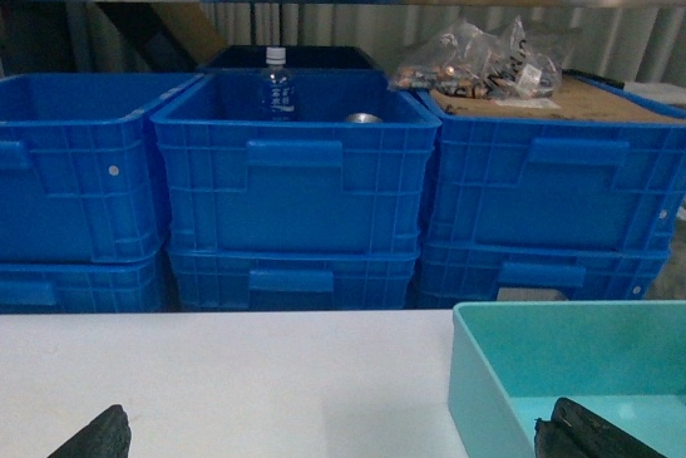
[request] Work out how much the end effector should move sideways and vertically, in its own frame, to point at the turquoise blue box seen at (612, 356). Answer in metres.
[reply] right 0.273 and down 0.202
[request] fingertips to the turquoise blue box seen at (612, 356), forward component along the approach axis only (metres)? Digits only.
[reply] 0.282
